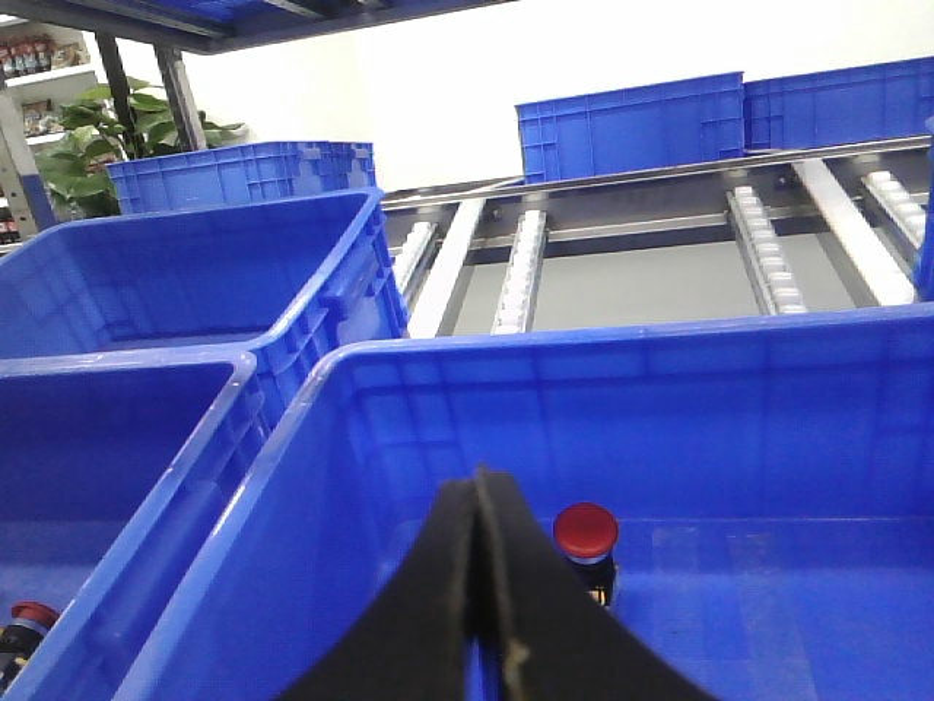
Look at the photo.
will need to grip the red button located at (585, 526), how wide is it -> 38 mm
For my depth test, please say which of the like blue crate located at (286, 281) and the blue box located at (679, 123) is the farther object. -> the blue box
